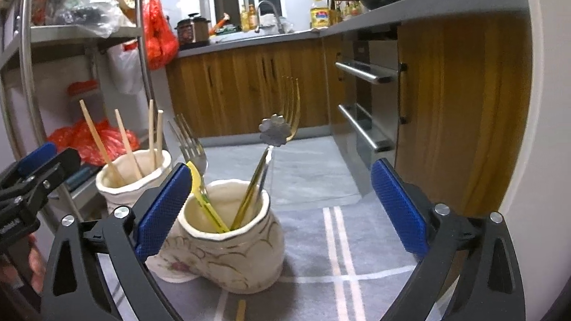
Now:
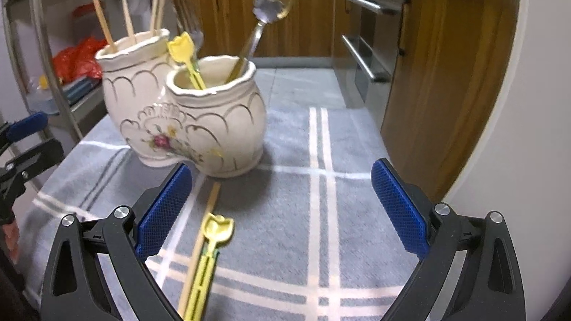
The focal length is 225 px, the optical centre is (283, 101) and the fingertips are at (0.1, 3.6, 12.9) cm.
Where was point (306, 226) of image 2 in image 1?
out of view
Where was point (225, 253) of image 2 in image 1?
out of view
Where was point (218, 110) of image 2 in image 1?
[238, 249]
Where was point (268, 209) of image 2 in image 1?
[298, 320]
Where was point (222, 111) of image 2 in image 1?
[243, 248]
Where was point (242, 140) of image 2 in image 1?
[264, 267]
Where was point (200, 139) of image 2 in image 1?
[223, 273]
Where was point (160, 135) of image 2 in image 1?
[178, 263]
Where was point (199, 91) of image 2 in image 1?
[218, 234]
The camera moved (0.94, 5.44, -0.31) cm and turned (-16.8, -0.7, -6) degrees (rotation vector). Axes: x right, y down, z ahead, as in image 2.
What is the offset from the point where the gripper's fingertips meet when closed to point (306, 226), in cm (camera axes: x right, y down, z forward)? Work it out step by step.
Same point in image 1: out of view, so can't triangulate
Depth ≈ 16.1 cm
Right of the camera ≈ 1.9 cm
Down from the camera ≈ 10.1 cm
Offset = (right, down, depth) - fingertips = (1.9, 10.1, 16.1) - (0.1, 3.6, 12.9) = (1.8, 6.5, 3.2) cm
Is that point where the fingertips would close? no
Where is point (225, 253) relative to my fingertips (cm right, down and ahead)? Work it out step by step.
Same point in image 1: out of view, so can't triangulate
Depth ≈ 13.9 cm
Right of the camera ≈ -4.4 cm
Down from the camera ≈ 11.6 cm
Offset = (right, down, depth) - fingertips = (-4.4, 11.6, 13.9) - (0.1, 3.6, 12.9) = (-4.5, 8.0, 1.0) cm
Is that point where the fingertips would close? no
